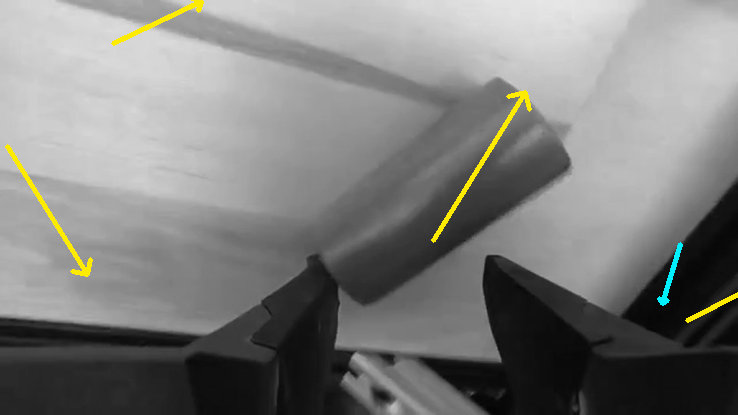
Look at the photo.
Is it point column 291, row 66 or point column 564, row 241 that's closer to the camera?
point column 291, row 66
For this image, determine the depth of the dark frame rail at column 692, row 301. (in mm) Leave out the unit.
150
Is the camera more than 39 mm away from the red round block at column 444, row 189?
yes
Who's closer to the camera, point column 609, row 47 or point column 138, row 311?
point column 609, row 47
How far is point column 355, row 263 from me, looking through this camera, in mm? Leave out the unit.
95
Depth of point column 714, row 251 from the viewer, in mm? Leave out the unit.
144
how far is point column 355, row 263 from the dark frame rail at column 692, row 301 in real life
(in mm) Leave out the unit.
147
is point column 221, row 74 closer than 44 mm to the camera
no
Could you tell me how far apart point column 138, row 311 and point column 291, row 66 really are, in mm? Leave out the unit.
99
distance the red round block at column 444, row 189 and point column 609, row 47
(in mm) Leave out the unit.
60
